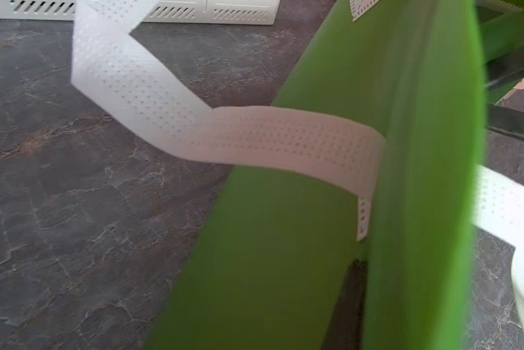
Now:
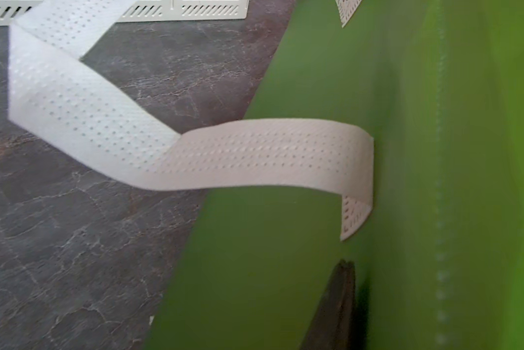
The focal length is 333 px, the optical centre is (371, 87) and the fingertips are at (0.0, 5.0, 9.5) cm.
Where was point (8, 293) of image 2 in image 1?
[42, 283]
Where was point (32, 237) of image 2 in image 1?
[66, 229]
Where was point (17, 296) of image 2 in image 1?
[50, 287]
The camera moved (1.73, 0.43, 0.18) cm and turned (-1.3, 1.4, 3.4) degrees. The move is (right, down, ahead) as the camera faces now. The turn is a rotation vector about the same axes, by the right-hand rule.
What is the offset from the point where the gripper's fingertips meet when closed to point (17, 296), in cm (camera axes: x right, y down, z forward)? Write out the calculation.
Match in image 1: (50, 287)
Lens distortion: small
Corrected for the turn = (50, 287) rotated by (1.3, -1.4, -3.4) degrees = (51, 300)
Shift in x = 51 - 17 = 34 px
Pixels from centre = 51 - 371 = -320 px
Depth = (focal length * move right - pixels from centre * move ahead) / shift = (333 * 1.73 - (-320) * 0.18) / 34 = (576.09 - (-57.6)) / 34 = 633.69 / 34 = 18.6 cm
Right of the camera ≈ -19.8 cm
Down from the camera ≈ 11.0 cm
Offset = (right, down, depth) - fingertips = (-19.8, 11.0, 18.6) - (0.0, 5.0, 9.5) = (-19.8, 6.0, 9.1) cm
If I closed now, would that point be between the fingertips? no
